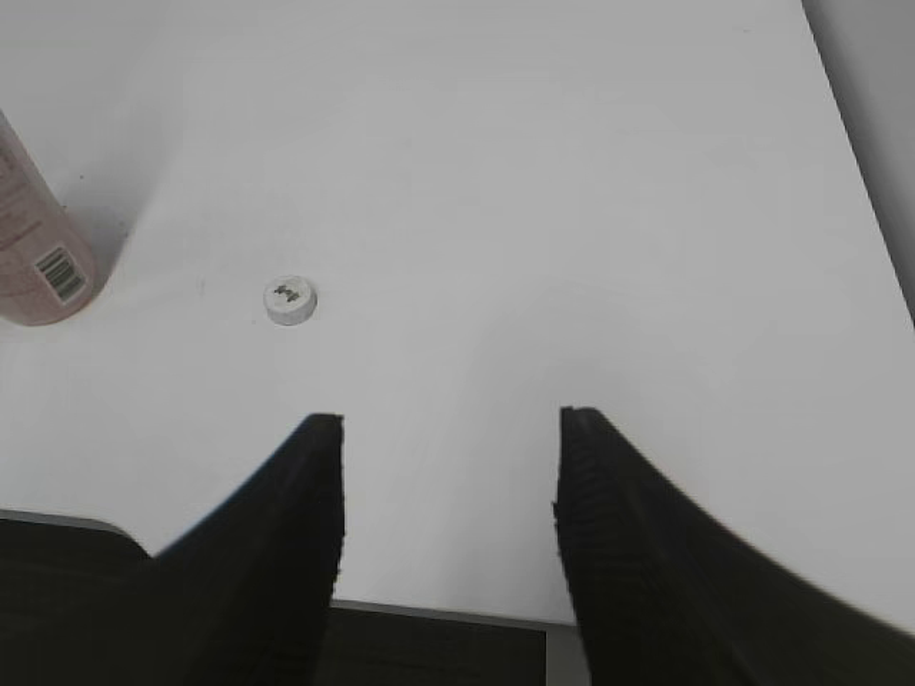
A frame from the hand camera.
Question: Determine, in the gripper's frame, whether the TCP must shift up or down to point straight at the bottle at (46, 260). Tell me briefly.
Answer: Shift down.

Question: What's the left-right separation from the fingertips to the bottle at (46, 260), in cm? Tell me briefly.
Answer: For the bottle at (46, 260): 21.5 cm to the left.

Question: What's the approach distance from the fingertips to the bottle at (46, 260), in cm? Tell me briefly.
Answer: 26.6 cm from the fingertips.

